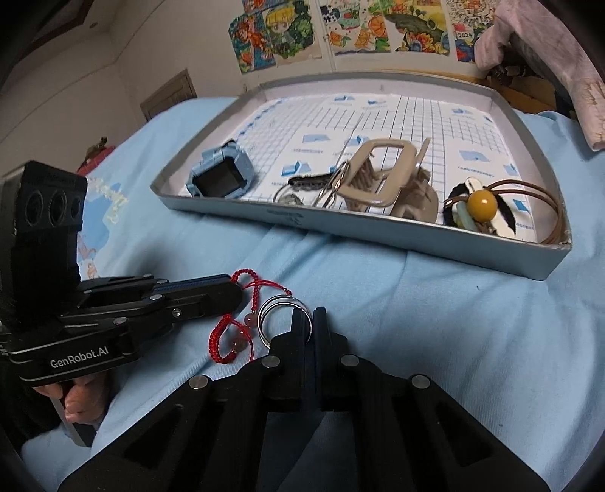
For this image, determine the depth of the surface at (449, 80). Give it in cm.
Estimated at 18.2cm.
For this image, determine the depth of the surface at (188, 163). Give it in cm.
Estimated at 24.1cm.
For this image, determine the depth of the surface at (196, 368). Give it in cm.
Estimated at 10.9cm.
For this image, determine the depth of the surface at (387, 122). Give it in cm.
Estimated at 19.2cm.
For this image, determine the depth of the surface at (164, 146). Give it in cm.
Estimated at 29.7cm.
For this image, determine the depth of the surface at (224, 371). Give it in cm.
Estimated at 10.9cm.
